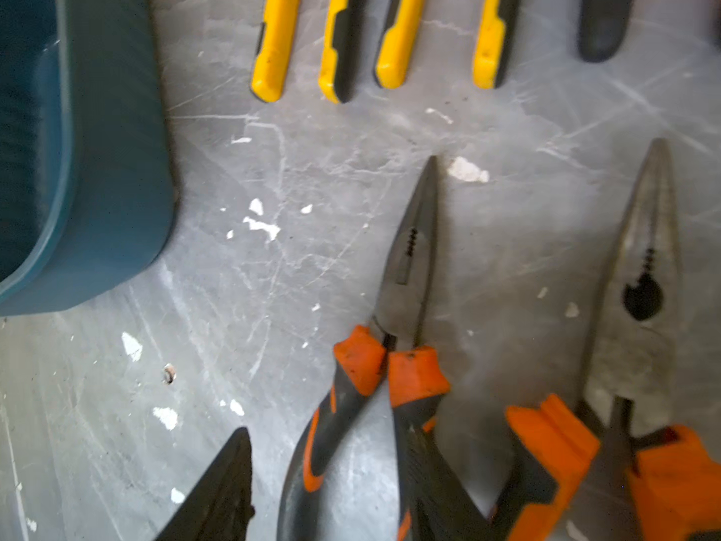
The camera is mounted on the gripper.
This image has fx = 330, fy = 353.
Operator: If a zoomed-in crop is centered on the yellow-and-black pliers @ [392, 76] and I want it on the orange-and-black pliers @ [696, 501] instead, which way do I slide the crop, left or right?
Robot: Right
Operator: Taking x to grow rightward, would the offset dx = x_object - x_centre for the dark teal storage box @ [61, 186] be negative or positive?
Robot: Negative
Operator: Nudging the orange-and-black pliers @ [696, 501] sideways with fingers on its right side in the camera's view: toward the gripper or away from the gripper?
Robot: Toward the gripper
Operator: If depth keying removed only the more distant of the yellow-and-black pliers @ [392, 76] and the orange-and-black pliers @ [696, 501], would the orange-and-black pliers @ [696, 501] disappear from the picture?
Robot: No
